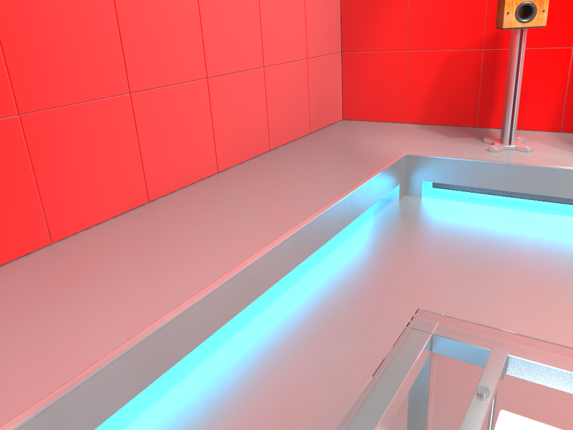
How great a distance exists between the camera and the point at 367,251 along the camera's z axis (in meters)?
2.27

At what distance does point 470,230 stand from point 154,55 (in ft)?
5.54

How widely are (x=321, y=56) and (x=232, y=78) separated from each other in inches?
39.2

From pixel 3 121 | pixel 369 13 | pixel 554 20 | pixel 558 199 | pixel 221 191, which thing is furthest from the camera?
pixel 369 13

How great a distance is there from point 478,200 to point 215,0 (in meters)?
1.76

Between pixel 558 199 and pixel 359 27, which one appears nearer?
pixel 558 199

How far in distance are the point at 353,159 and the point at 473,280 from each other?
106cm

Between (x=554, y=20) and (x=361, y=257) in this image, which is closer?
(x=361, y=257)

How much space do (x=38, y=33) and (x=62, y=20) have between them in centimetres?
11

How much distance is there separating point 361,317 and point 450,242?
0.76 meters

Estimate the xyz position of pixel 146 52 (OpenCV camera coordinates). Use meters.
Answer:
(-0.61, -0.71, 2.17)

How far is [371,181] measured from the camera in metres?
2.45

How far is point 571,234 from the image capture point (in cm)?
229

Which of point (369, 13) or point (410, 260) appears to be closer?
point (410, 260)

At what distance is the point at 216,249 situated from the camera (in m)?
1.79

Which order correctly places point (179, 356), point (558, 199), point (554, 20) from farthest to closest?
point (554, 20) → point (558, 199) → point (179, 356)

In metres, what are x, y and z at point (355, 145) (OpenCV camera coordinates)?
(0.42, -0.43, 3.07)

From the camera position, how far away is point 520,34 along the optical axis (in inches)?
101

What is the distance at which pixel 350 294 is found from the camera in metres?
1.93

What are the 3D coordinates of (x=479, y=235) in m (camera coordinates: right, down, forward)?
(0.91, 0.10, 2.34)

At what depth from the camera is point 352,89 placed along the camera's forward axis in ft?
12.2

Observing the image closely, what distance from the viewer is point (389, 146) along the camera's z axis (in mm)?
3008

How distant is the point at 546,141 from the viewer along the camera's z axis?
9.50 ft
